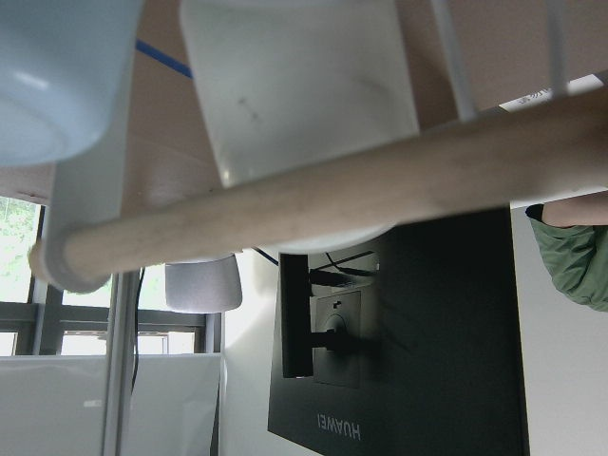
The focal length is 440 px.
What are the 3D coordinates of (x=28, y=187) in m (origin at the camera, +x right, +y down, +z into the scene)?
(-0.338, -0.048, 0.537)

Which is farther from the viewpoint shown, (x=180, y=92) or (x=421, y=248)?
(x=421, y=248)

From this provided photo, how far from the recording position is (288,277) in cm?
58.7

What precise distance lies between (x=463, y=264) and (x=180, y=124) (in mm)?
302

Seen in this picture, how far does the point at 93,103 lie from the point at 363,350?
520mm

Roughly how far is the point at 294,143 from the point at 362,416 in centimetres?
49.1

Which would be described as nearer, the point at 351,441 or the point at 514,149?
the point at 514,149

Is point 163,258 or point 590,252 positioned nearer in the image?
point 163,258

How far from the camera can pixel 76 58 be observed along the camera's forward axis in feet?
0.204

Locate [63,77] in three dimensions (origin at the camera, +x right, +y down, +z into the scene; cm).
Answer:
(-3.4, -2.1, 6.1)

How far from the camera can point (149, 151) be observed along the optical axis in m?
0.448

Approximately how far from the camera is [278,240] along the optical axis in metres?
0.081

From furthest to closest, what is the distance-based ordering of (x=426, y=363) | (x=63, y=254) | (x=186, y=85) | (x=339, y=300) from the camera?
1. (x=339, y=300)
2. (x=426, y=363)
3. (x=186, y=85)
4. (x=63, y=254)

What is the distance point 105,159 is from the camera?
0.404 feet

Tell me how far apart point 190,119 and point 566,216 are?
0.948 metres

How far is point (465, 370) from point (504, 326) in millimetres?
60

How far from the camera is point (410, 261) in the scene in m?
0.503

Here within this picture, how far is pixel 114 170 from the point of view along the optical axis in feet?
0.413

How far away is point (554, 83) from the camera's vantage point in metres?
0.340

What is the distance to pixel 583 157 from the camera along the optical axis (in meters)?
0.054

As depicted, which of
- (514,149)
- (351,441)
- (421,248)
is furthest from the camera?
(351,441)

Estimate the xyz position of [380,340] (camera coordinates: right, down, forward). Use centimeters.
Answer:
(9.0, 13.6, 52.2)

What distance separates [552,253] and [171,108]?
1.052 m
